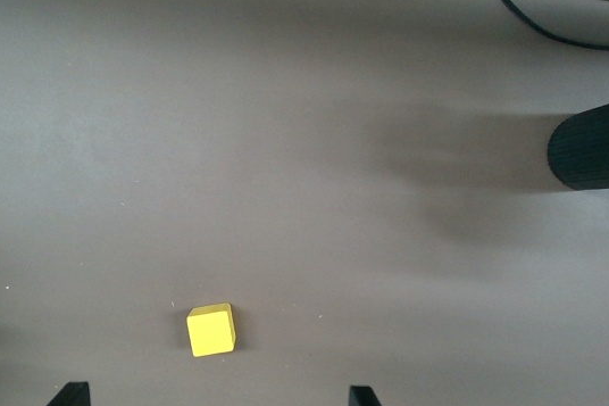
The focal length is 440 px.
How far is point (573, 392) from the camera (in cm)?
56.2
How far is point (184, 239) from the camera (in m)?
0.56
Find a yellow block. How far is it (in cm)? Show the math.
Pixel: (210, 324)
Edges: (207, 307), (215, 353)
Span in the image = √((215 − 207)² + (353 − 307)²) = 47 px
True span ≈ 5.5 cm
Distance = focal length × true span / span in the image = 440 × 5.5 / 47 = 51.5 cm
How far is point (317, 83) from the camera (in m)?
0.55
